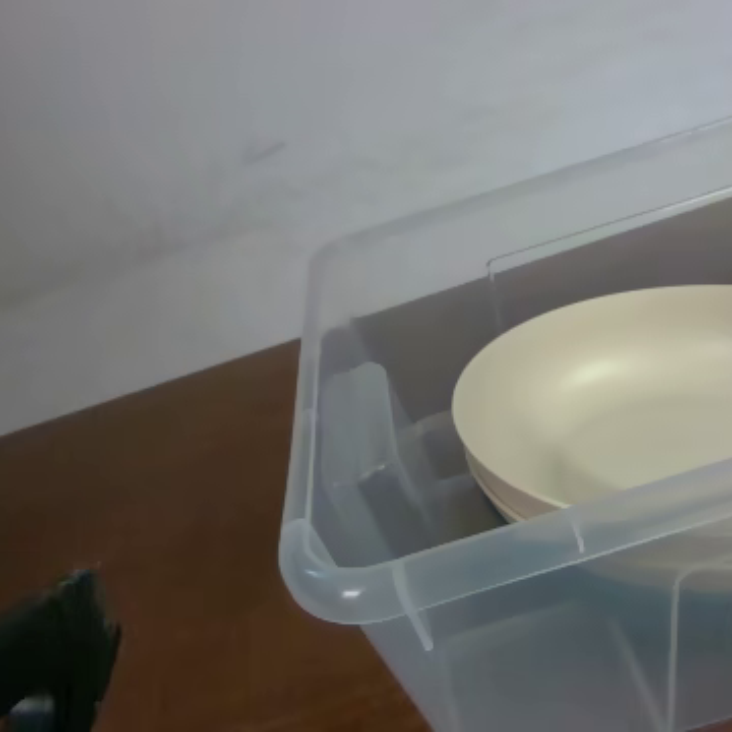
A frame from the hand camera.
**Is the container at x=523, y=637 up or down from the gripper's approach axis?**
down

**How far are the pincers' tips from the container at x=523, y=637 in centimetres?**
10.0

